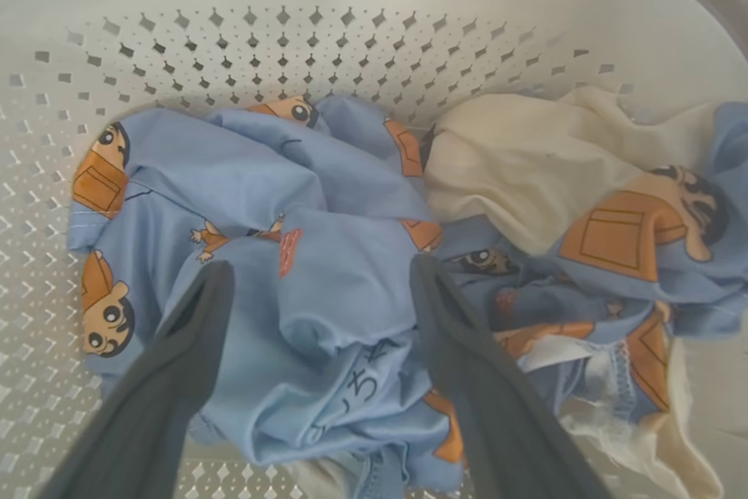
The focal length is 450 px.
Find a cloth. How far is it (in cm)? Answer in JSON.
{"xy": [276, 187], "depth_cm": 18.9}
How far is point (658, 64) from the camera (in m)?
0.158
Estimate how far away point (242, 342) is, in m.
0.164
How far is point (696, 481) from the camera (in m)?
0.139
